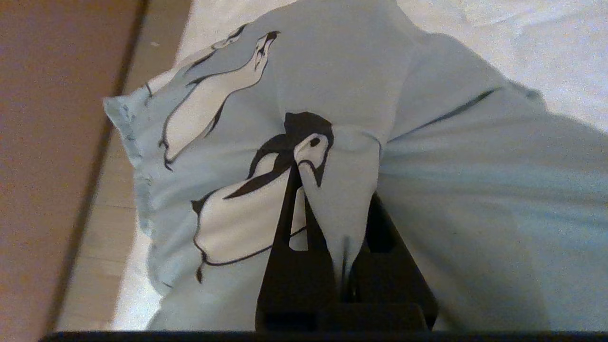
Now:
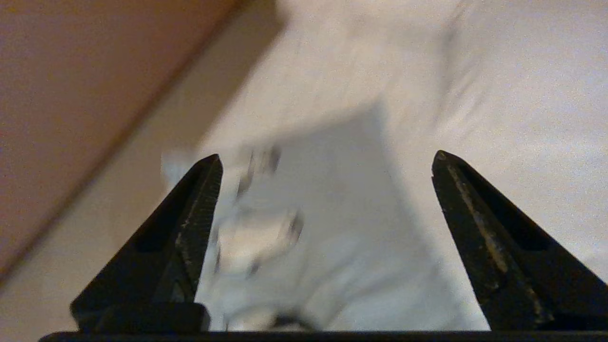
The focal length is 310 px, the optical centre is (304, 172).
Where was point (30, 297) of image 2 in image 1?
[97, 278]
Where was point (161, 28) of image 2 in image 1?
out of view
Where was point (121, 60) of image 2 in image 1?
[73, 24]
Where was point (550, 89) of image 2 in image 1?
out of view
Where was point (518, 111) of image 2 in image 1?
out of view
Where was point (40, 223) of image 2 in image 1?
[76, 216]
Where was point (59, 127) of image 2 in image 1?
[44, 120]
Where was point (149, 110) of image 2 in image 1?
[130, 71]
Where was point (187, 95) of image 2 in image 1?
[162, 41]
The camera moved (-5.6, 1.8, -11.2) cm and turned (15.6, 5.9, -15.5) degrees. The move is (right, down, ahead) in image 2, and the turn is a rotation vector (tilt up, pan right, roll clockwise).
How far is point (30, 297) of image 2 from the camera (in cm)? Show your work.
In image 1: (97, 278)
Lens distortion: small
Without the rotation = (97, 278) rotated by (-15.6, -5.9, 15.5) degrees = (-22, 317)
Disparity in x = -22 − 30 = -52 px
Pixels from centre = -22 − 304 = -326 px
Depth = (focal length × move right − pixels from centre × move ahead) ÷ disparity = (310 × (-5.6) − (-326) × (-11.2)) ÷ (-52) = (-1736 − 3651.2) ÷ (-52) = -5387.2 ÷ (-52) = 103.6 cm
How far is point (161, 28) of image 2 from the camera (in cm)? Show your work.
In image 1: out of view, so can't triangulate
Depth by eye ≈ 137.6 cm
